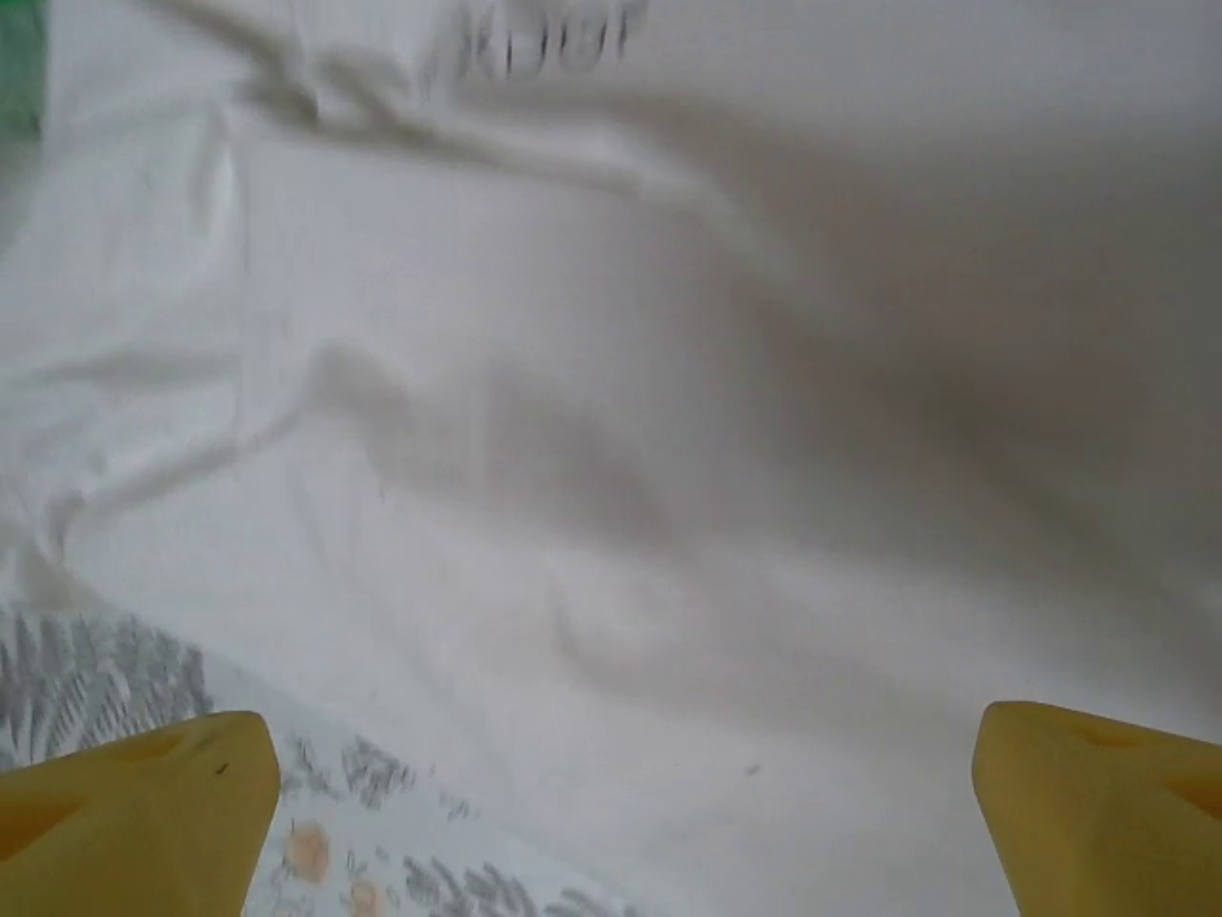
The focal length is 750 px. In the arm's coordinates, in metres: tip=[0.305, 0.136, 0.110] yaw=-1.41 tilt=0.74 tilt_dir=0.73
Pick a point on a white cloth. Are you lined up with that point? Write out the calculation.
White cloth: pixel (659, 495)
Going straight down, the gripper lands at: (798, 664)
Offset right in the image ≈ -0.035 m
Offset up in the image ≈ 0.043 m
Image right, in the arm's axes = (cos(yaw), sin(yaw)) = (cos(-1.41), sin(-1.41)) = (0.160, -0.987)
Image up, in the arm's axes = (-sin(yaw), cos(yaw)) = (0.987, 0.160)
Move = offset right * image right + offset up * image up = -0.035 * (0.160, -0.987) + 0.043 * (0.987, 0.160) = (0.037, 0.041) m
Target = tip + move = (0.305, 0.136) + (0.037, 0.041) = (0.342, 0.177) m
Length of the move = sqrt(0.037^2 + 0.041^2) = 0.055 m
Lined up (within 0.02 m)? 0.055 >= 0.02, so no
